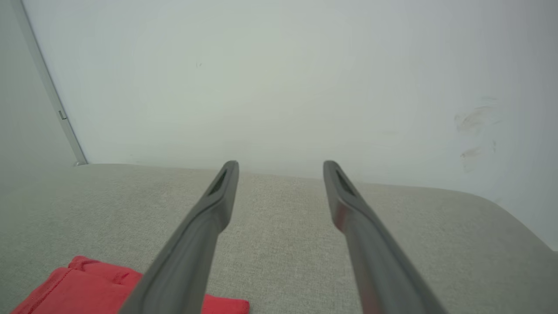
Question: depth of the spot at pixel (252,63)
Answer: around 23 in

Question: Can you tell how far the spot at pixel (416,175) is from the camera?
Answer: around 24 in

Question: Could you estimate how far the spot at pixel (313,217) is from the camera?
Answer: around 14 in

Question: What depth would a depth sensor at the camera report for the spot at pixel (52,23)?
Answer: around 27 in

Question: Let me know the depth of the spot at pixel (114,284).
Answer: around 9 in

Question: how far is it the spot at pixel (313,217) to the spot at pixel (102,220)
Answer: around 14 in

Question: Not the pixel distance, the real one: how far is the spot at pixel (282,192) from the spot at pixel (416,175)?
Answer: around 17 in

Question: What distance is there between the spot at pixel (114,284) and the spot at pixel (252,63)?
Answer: around 21 in

